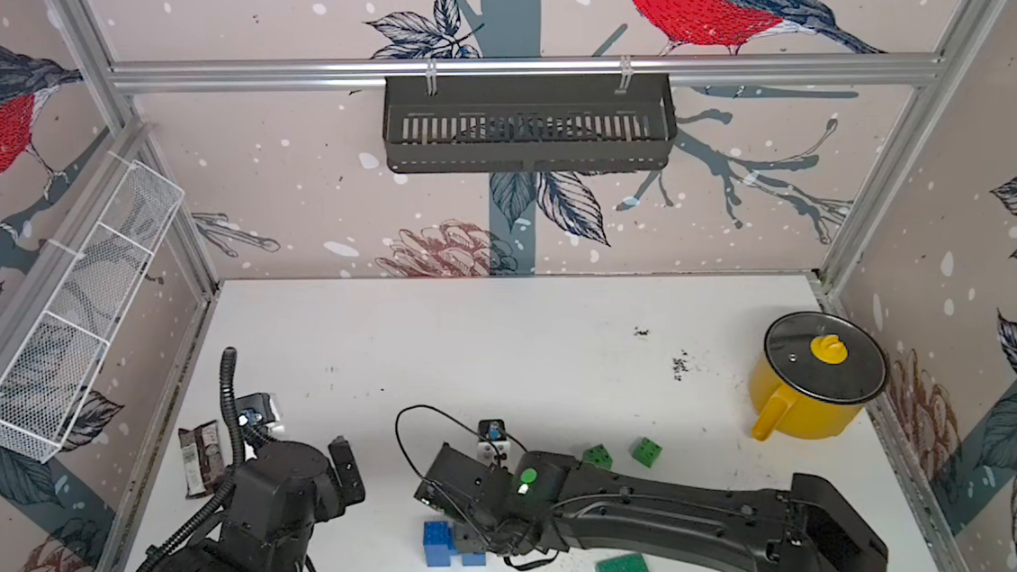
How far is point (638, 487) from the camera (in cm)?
54.1
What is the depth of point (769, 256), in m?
1.236
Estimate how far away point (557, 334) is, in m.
1.145
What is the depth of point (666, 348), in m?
1.125
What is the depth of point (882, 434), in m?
1.040
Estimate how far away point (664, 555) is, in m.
0.524
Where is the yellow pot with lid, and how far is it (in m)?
(815, 374), 0.948 m
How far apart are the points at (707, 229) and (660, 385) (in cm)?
32.0
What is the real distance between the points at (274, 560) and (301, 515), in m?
0.040
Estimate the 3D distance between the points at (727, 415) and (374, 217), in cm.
69.1
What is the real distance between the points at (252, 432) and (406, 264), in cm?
69.9
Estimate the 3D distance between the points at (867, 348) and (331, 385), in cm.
83.4
